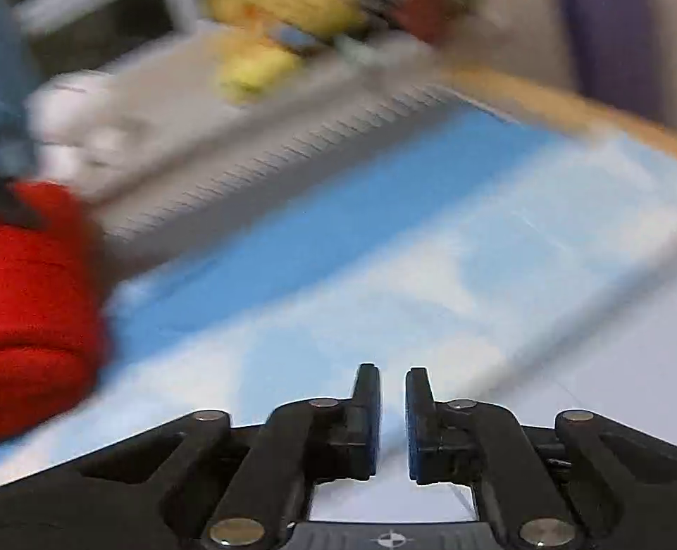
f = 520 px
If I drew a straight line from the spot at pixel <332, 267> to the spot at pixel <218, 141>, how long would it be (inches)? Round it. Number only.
20

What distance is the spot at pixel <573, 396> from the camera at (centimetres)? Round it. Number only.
44

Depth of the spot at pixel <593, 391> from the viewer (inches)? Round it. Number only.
17

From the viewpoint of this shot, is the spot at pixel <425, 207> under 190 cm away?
yes

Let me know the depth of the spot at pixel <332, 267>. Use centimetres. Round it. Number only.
73

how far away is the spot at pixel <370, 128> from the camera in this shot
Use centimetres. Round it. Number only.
109

